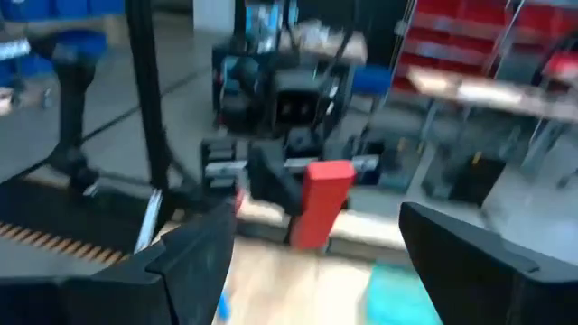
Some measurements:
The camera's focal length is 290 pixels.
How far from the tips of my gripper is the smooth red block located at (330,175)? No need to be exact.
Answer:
87mm
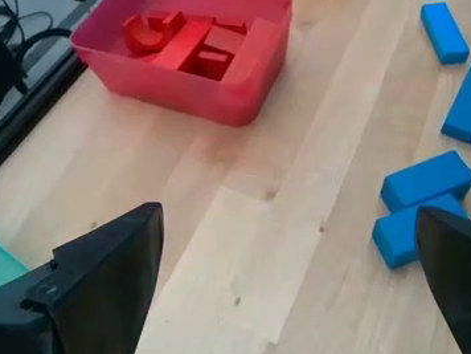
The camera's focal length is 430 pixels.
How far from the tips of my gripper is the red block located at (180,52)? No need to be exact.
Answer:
328mm
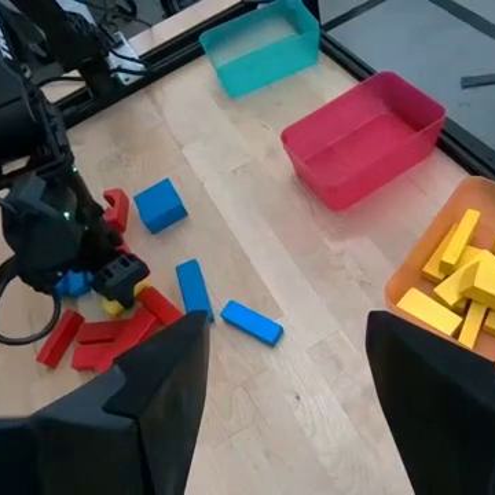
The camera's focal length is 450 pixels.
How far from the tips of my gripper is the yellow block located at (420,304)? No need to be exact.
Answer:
387mm
